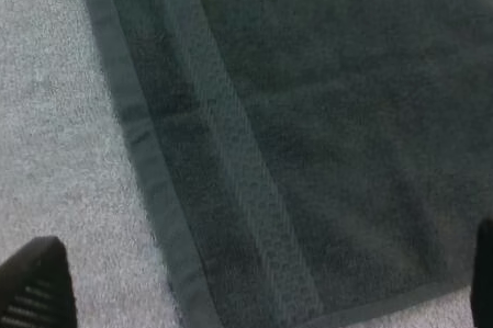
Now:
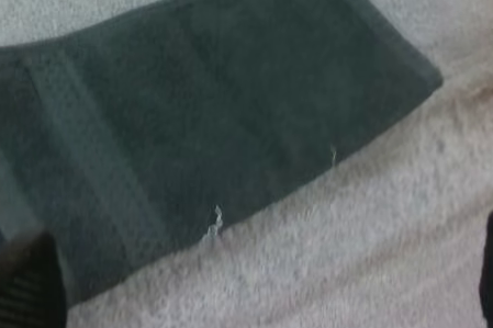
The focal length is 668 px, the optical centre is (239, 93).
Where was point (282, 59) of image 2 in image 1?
[393, 3]
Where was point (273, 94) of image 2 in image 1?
[381, 33]
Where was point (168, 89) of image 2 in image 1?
[281, 22]
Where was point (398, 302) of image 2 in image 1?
out of view
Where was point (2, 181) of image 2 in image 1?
[134, 85]
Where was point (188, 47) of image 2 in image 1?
out of view
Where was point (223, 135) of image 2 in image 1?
[330, 65]
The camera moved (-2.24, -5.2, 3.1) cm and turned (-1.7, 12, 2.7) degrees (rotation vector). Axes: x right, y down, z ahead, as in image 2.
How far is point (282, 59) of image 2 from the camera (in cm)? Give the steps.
In image 1: (393, 3)
Lens distortion: small
With the camera's turn undone = (393, 3) rotated by (1.7, -12, -2.7) degrees = (246, -19)
Parallax in y = -19 - 59 = -78 px
Pixels from centre = -19 - 93 = -112 px
Depth = (focal length · move down - pixels from centre · move ahead) / parallax = (668 · (-5.2) - (-112) · 3.1) / (-78) = (-3473.6 - (-347.2)) / (-78) = -3126.4 / (-78) = 40.1 cm
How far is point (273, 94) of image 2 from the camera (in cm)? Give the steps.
In image 1: (381, 33)
Lens distortion: small
With the camera's turn undone = (381, 33) rotated by (1.7, -12, -2.7) degrees = (236, 11)
Parallax in y = 11 - 94 = -83 px
Pixels from centre = 11 - 93 = -82 px
Depth = (focal length · move down - pixels from centre · move ahead) / parallax = (668 · (-5.2) - (-82) · 3.1) / (-83) = (-3473.6 - (-254.2)) / (-83) = -3219.4 / (-83) = 38.8 cm
